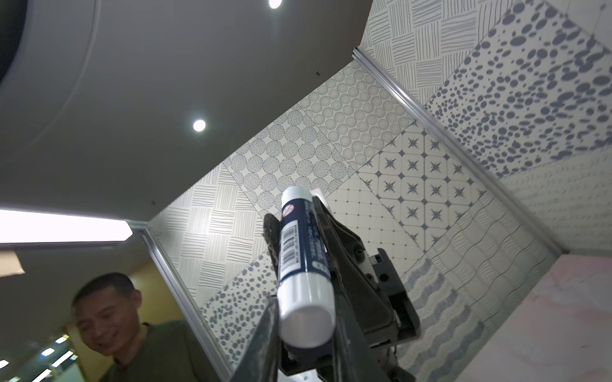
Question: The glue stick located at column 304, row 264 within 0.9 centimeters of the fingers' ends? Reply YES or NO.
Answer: NO.

